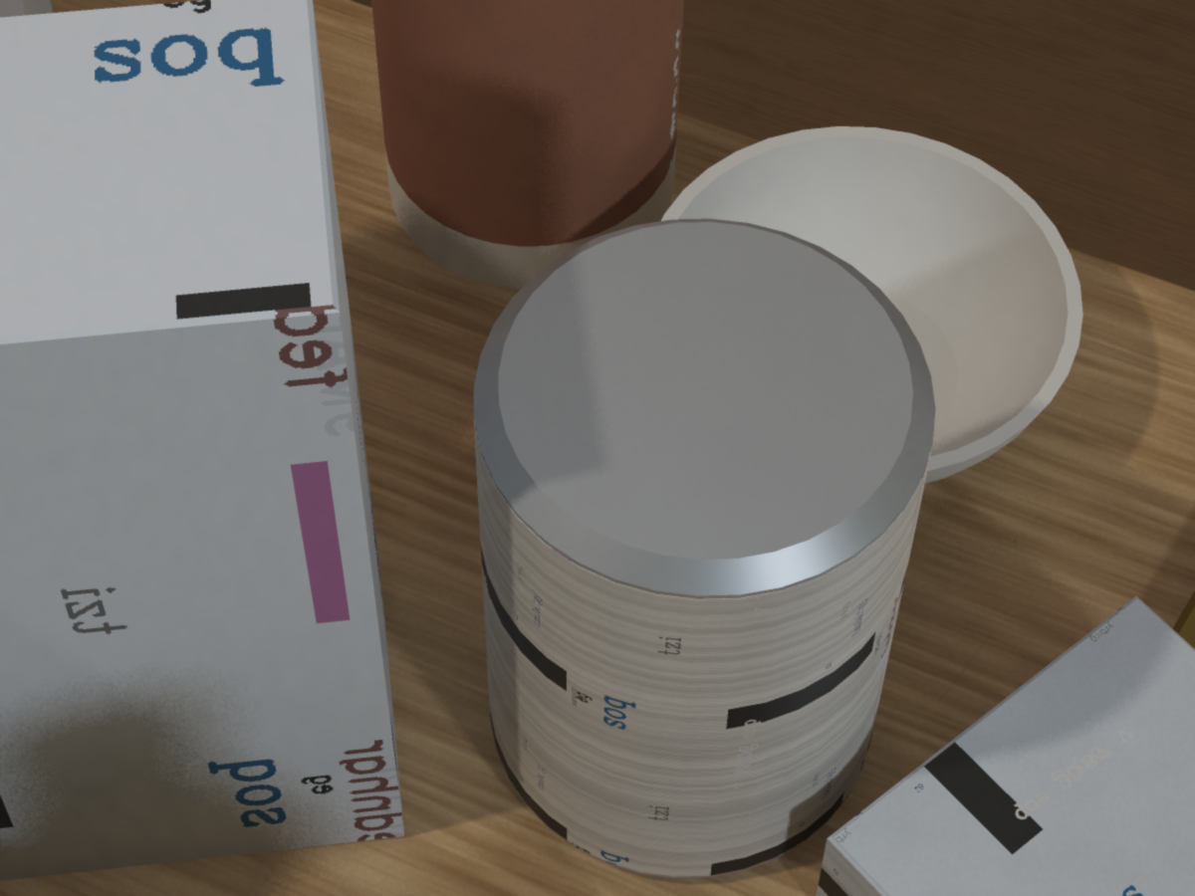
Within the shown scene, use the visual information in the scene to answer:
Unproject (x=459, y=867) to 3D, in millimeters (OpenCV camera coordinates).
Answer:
(-26, 79, 477)

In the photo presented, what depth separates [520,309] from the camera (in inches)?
16.25

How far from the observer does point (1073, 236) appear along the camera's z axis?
175.9 cm

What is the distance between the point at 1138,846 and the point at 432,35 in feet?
0.665

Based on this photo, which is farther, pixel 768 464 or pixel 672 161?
pixel 672 161

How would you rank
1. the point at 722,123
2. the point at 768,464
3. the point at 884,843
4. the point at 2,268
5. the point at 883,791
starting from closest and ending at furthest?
the point at 2,268, the point at 768,464, the point at 884,843, the point at 883,791, the point at 722,123

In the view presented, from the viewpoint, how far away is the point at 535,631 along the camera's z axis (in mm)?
420

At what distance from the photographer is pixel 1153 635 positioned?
0.472m

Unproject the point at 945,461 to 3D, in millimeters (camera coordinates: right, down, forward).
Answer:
(67, 3, 492)

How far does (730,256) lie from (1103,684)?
114 mm

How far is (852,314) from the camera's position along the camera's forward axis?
0.412 metres

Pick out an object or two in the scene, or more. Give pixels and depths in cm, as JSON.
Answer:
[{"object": "can", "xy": [694, 538], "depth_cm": 38.8}]

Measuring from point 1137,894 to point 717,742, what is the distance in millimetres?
81

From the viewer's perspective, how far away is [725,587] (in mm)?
387

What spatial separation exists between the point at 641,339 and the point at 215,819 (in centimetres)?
12.7

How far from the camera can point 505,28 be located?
1.596ft

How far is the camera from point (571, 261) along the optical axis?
41.8 centimetres
